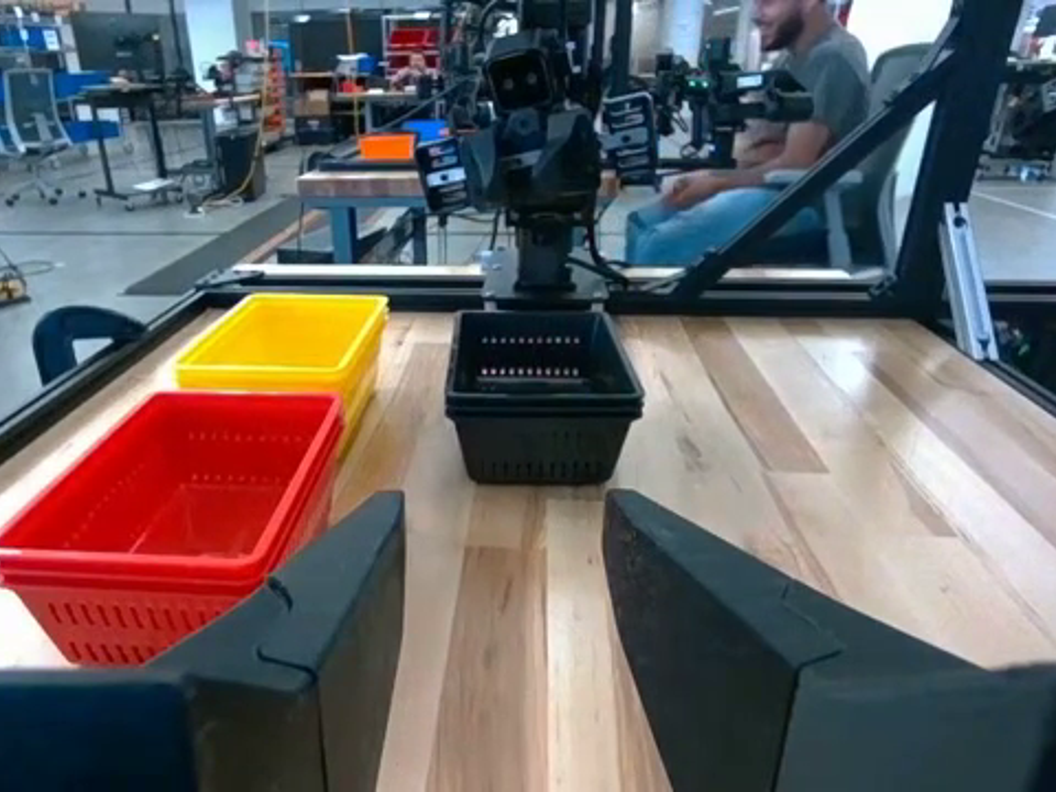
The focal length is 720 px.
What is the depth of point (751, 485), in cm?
43.7
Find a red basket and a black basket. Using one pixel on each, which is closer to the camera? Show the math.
Red basket: at (148, 540), depth ≈ 37.3 cm
Black basket: at (535, 359), depth ≈ 56.6 cm
Comparison: 37.3 < 56.6
Closer to the camera: red basket
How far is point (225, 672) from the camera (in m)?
0.057
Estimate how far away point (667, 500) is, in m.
0.424
